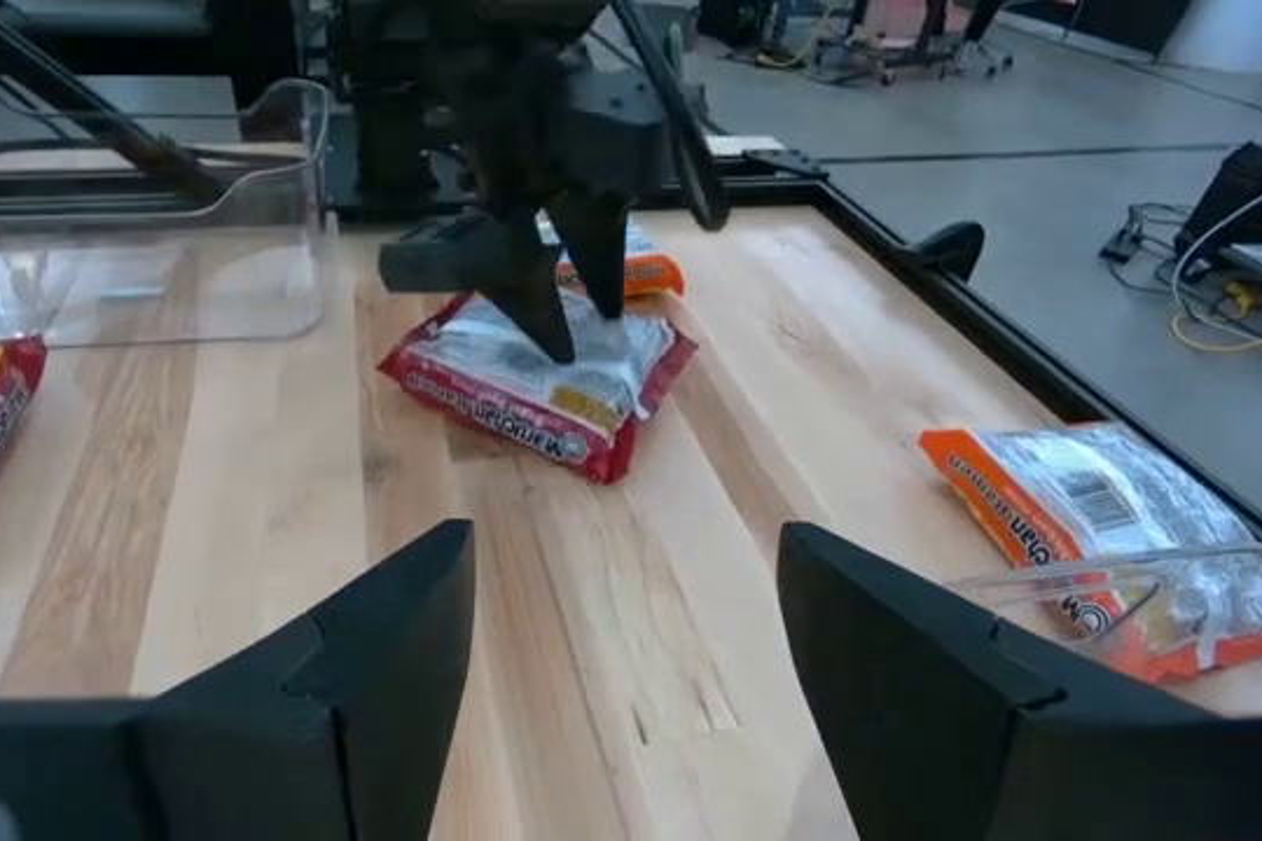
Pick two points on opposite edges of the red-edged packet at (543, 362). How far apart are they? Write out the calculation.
Actual span ≈ 13.0 cm
Edges: (434, 315), (653, 410)
Span in the image = √((653 − 434)² + (410 − 315)²) = 239 px
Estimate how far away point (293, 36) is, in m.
0.851
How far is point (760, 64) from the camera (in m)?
5.288
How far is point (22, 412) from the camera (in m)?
0.376
